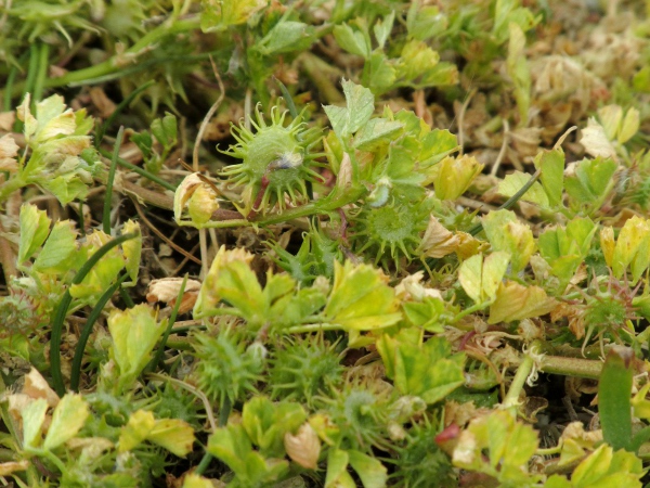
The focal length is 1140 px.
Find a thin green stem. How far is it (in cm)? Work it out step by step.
Location: (67, 304)
Edges: (54, 388), (124, 234)
Size in the image = √((124 − 54)² + (388 − 234)²) = 169 px
True size ≈ 1.2 cm
Depth = focal length × true size / size in the image = 1140 × 1.2 / 169 = 8.1 cm
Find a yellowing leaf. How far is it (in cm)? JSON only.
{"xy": [133, 338], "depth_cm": 7.6}
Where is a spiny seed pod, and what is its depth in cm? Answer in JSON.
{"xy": [273, 161], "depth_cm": 8.2}
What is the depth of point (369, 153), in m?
0.082
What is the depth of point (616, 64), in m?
0.118
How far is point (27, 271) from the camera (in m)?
0.079
